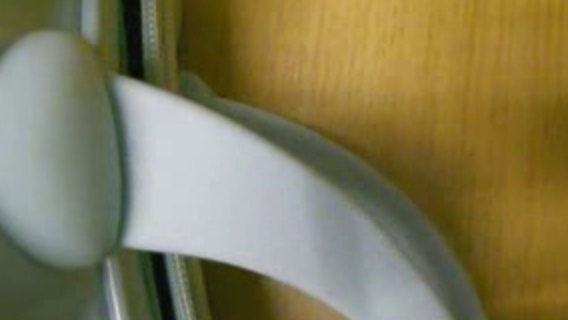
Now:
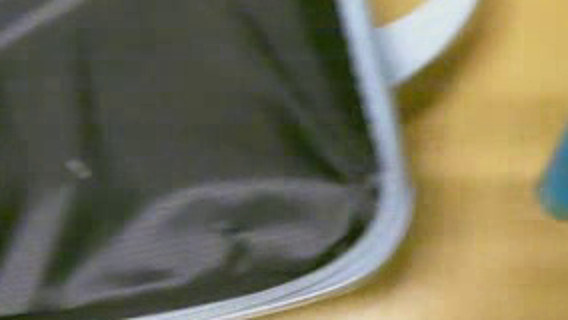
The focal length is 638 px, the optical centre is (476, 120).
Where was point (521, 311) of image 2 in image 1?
out of view
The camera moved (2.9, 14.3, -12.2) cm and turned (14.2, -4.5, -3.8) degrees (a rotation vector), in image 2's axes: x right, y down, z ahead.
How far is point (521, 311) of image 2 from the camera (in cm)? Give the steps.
Match in image 1: out of view, so can't triangulate
Depth: about 25.8 cm
